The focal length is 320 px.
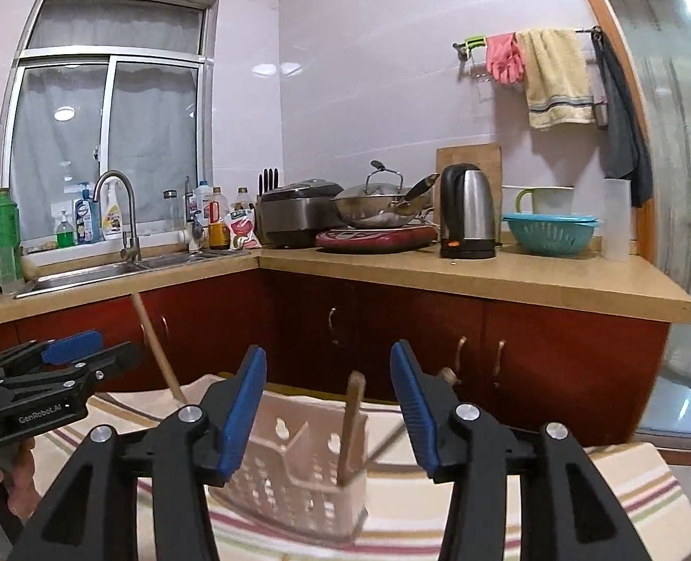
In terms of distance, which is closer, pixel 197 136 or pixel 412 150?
pixel 412 150

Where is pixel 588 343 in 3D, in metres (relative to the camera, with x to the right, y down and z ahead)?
(0.424, 0.110, 0.423)

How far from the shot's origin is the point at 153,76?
1.226 meters

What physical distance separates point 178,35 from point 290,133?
0.993 m

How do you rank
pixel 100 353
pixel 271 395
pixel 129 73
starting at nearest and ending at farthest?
pixel 100 353 < pixel 271 395 < pixel 129 73

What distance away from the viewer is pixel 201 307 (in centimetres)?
87.6

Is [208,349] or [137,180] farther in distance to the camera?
[137,180]

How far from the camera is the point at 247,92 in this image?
148.8cm

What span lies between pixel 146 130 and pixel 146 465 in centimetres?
176.8

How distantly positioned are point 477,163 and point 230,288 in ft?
3.074

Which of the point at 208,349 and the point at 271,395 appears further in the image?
the point at 208,349

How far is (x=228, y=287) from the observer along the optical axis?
94.2cm

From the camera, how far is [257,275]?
101.9 centimetres

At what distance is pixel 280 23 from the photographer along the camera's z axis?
1.525 m

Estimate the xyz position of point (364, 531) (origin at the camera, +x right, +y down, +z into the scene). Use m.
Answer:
(0.024, 0.262, 0.253)

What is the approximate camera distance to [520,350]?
51.6cm

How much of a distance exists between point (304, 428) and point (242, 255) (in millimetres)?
827

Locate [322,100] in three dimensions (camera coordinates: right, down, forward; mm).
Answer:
(-110, -928, 1449)

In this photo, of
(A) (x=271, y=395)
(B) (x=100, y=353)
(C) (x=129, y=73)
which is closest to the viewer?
(B) (x=100, y=353)

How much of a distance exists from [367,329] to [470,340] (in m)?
0.266

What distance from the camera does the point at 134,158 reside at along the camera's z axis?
125.2 cm

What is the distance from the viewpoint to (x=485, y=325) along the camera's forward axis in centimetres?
55.8

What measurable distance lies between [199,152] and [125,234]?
682 millimetres
